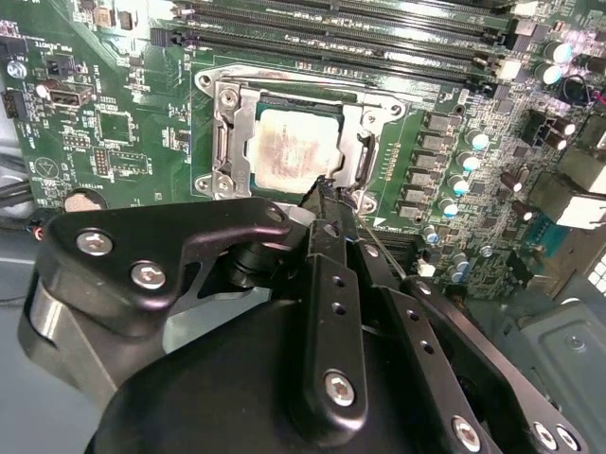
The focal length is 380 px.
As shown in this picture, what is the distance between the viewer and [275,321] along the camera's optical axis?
8.0 cm

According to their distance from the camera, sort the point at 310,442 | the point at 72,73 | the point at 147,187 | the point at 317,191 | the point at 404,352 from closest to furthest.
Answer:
the point at 310,442 → the point at 404,352 → the point at 317,191 → the point at 72,73 → the point at 147,187

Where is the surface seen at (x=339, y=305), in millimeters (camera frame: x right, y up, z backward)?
(8, -18, -83)

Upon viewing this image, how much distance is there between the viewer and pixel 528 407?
8.3cm

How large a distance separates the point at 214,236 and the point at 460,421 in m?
0.064

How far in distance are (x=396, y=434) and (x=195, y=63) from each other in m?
0.169

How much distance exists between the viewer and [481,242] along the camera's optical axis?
0.232 m

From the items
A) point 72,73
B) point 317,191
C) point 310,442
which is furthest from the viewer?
point 72,73

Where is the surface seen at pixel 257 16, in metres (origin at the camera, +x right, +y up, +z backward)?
(-0.019, 0.090, -0.162)

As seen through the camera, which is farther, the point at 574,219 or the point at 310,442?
the point at 574,219

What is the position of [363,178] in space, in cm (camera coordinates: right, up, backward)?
(3.3, 2.5, -20.2)

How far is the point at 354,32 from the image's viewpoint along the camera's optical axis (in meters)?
0.166

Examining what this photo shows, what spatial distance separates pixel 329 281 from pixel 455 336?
40mm

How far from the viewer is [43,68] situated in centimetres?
17.4

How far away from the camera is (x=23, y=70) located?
17.4 centimetres

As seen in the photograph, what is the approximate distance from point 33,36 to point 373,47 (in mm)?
153

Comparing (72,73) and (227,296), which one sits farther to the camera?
(72,73)

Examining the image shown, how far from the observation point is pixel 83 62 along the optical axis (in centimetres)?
17.3

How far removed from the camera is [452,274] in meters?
0.237

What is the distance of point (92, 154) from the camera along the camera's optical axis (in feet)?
0.650

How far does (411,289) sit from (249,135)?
4.42 inches

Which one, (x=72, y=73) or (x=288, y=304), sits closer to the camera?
(x=288, y=304)

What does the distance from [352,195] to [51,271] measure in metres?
0.160
